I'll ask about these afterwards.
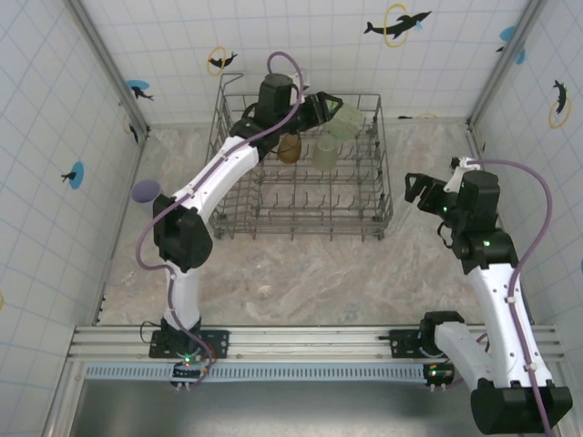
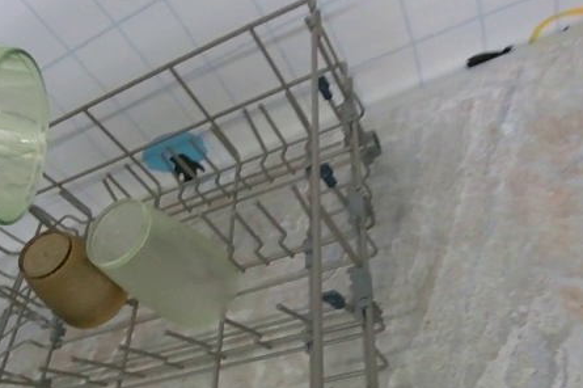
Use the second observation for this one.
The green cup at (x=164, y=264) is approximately 7.2 centimeters in width.
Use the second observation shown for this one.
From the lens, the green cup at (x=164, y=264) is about 39.0 centimeters away.
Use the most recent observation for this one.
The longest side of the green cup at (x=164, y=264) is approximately 13.3 centimeters.
